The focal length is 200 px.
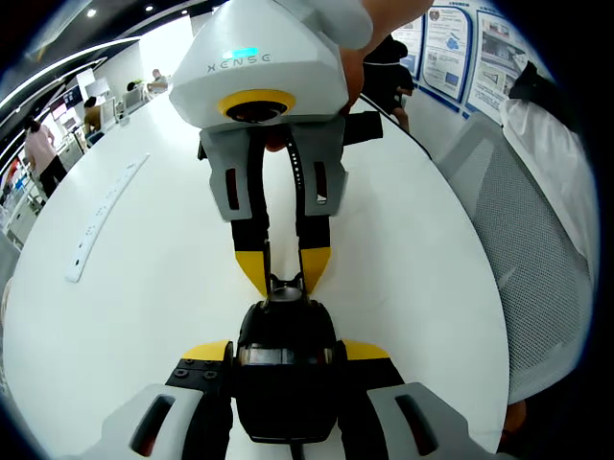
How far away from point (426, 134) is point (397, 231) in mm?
1860

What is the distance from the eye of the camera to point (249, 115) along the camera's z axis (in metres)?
0.066

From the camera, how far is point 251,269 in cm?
14.9

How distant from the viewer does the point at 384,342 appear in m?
0.144

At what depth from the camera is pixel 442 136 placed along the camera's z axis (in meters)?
1.152

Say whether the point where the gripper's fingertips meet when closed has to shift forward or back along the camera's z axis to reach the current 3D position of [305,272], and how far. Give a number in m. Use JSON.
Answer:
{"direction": "forward", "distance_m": 0.034}

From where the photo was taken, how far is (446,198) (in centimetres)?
24.6

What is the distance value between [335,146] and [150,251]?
0.727 ft

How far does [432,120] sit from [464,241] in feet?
5.786

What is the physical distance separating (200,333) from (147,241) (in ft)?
0.454

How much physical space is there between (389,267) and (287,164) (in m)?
0.195

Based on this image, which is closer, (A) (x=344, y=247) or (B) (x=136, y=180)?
(A) (x=344, y=247)

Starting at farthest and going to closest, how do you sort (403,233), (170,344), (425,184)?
1. (425,184)
2. (403,233)
3. (170,344)

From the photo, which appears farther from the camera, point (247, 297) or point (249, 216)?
point (247, 297)

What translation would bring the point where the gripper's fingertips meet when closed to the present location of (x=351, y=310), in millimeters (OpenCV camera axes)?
(45, -2, 46)

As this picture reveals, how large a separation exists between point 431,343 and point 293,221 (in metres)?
0.188

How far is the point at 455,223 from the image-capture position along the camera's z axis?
0.218 metres

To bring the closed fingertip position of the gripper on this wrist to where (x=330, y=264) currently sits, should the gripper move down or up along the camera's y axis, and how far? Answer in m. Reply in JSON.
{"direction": "up", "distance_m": 0.039}

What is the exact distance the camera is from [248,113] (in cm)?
6.4

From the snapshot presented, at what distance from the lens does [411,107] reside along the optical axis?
4.787 ft

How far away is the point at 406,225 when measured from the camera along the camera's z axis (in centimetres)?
21.4

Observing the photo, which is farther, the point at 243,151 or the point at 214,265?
the point at 214,265

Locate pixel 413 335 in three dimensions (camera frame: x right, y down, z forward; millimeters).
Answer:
(106, 82, 145)

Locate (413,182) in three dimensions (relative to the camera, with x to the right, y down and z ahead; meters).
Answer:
(0.181, -0.093, 0.262)

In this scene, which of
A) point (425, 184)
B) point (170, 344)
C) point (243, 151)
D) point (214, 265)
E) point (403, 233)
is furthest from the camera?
point (425, 184)

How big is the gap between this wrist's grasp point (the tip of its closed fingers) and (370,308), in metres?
0.078

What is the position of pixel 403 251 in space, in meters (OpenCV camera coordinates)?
(0.116, 0.009, 0.194)
